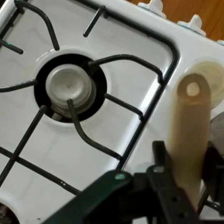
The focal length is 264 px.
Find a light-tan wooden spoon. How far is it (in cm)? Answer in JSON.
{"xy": [190, 119], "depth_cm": 14.1}
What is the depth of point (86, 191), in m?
0.109
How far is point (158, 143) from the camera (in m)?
0.161
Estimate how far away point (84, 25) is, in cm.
37.0
